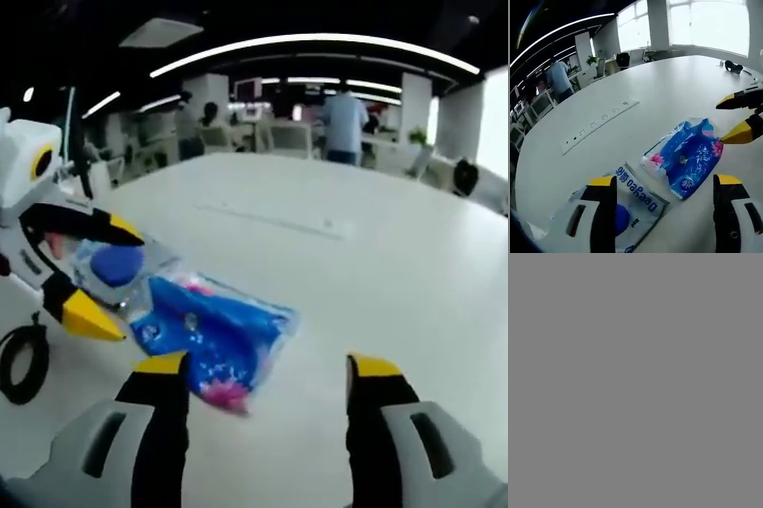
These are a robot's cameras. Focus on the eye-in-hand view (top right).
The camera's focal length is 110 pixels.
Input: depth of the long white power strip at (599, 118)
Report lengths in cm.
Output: 34.4
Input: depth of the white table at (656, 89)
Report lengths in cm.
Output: 41.1
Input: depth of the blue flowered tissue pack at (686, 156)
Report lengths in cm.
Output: 16.3
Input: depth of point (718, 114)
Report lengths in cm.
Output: 23.6
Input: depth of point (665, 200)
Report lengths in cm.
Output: 11.3
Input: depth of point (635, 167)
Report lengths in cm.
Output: 19.0
